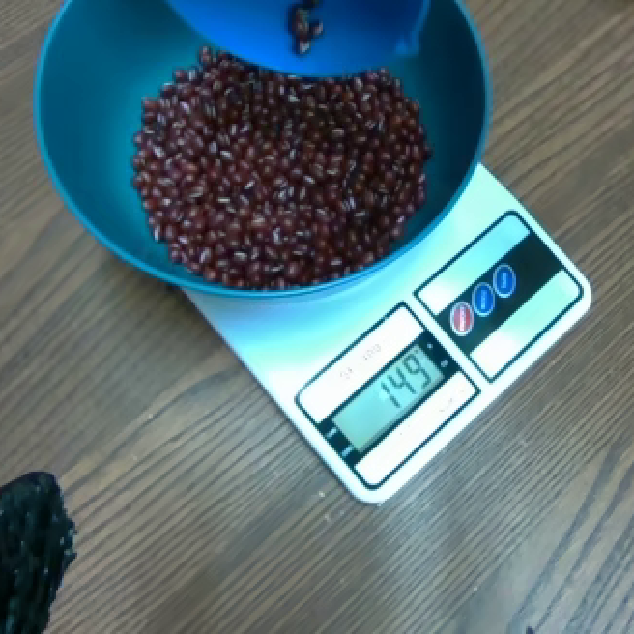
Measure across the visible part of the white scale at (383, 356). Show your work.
Actual span ≈ 15.2 cm
Opposite edges: (278, 403), (519, 203)
Apparent span = √((519 - 278)² + (403 - 203)²) = 313 px
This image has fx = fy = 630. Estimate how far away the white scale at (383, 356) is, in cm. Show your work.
Distance = focal length · actual span / apparent span = 630 · 15.2 / 313 = 30.6 cm
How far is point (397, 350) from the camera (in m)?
0.290
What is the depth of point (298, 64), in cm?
21.8
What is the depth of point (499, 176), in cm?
34.0
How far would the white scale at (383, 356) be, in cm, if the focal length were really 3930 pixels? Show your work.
Distance = focal length · actual span / apparent span = 3930 · 15.2 / 313 = 190.8 cm
